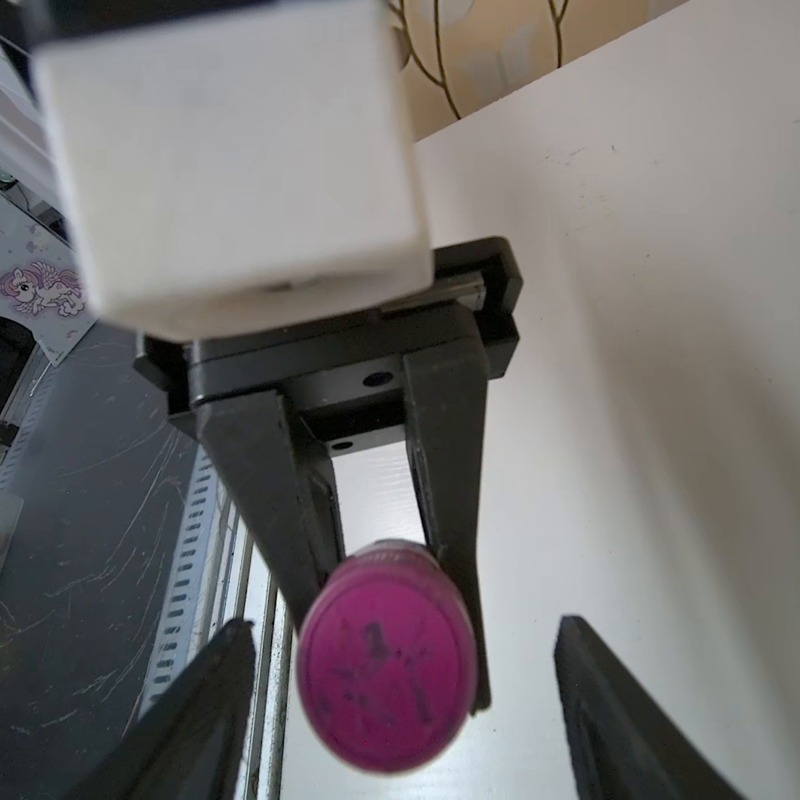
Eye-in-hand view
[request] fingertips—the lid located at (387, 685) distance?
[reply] 0.5 inches
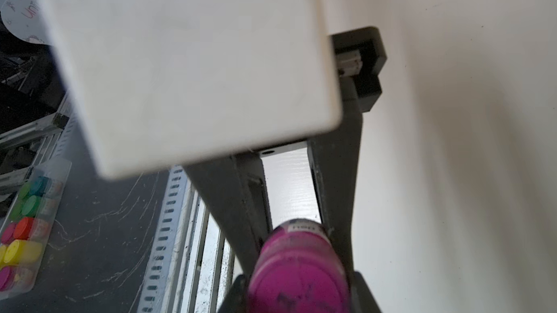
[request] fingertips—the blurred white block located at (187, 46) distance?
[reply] 3.3 inches
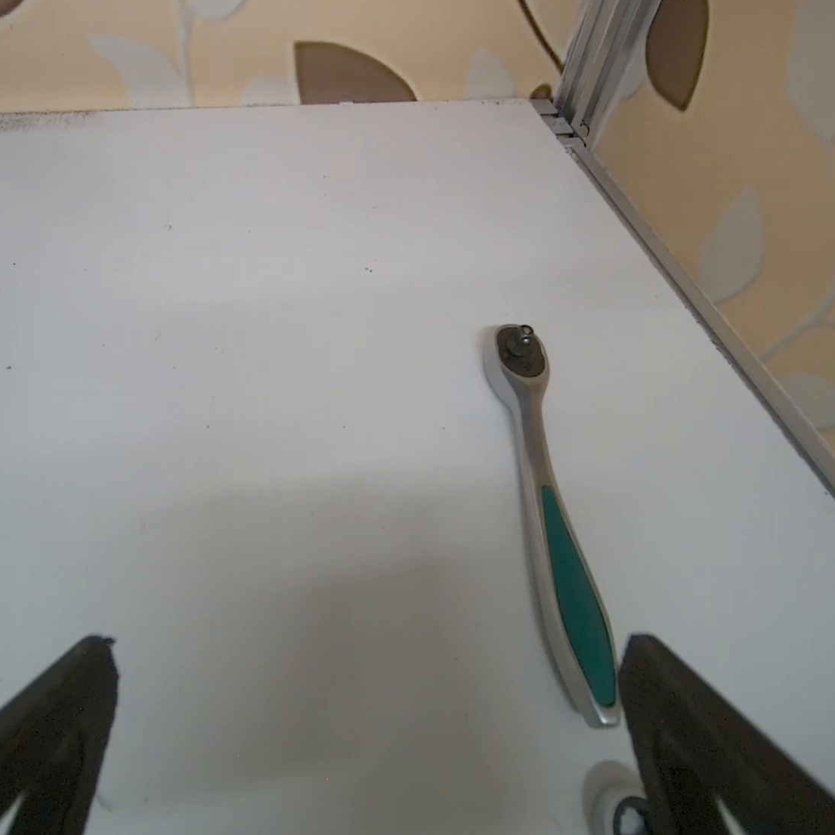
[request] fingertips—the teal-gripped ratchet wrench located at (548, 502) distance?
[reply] 5.9 inches
